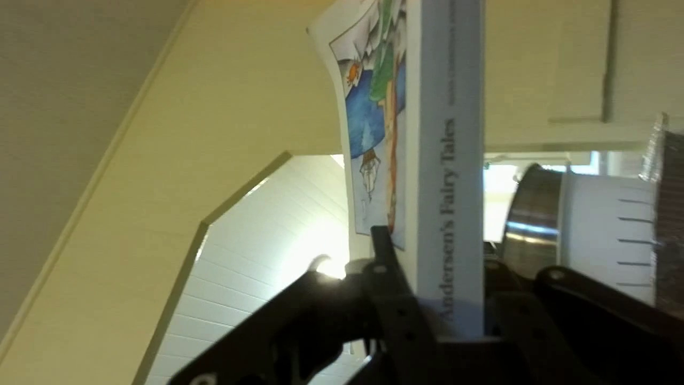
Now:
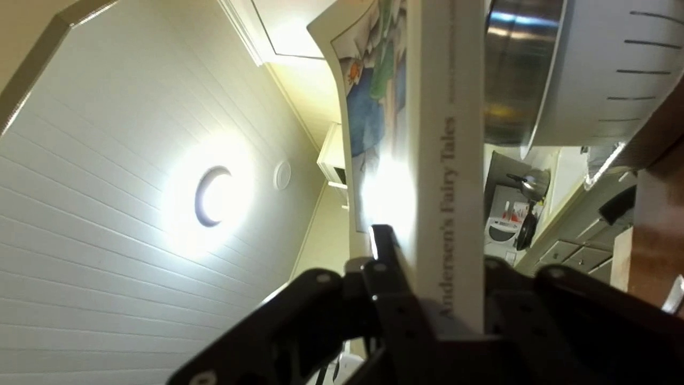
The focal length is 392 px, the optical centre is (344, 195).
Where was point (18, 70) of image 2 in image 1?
[177, 265]
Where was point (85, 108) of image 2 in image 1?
[212, 235]
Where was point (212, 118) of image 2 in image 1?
[307, 213]
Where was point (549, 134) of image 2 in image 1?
hidden
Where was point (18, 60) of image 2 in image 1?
[176, 257]
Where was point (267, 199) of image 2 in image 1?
hidden
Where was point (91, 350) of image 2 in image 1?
out of view
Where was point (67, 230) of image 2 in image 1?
[205, 333]
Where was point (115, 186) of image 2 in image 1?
[237, 290]
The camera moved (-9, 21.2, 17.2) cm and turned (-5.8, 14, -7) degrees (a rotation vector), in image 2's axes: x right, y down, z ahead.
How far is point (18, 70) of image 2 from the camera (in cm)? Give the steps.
Same point in image 1: (177, 265)
Lens distortion: small
Corrected for the turn = (177, 265) rotated by (5.8, -14, 7) degrees = (44, 202)
Shift in y = 202 − 70 = 132 px
Pixels from centre = 202 − 195 = 7 px
Depth = (focal length × move down − pixels from centre × move ahead) ÷ shift = (392 × 21.2 − 7 × 17.2) ÷ 132 = (8310.4 − 120.4) ÷ 132 = 8190 ÷ 132 = 62.0 cm
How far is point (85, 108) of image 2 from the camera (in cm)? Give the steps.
Same point in image 1: (212, 235)
Lens distortion: small
Corrected for the turn = (212, 235) rotated by (5.8, -14, 7) degrees = (92, 173)
Shift in y = 173 − 108 = 65 px
Pixels from centre = 173 − 195 = -22 px
Depth = (focal length × move down − pixels from centre × move ahead) ÷ shift = (392 × 21.2 − (-22) × 17.2) ÷ 65 = (8310.4 − (-378.4)) ÷ 65 = 8688.8 ÷ 65 = 133.7 cm
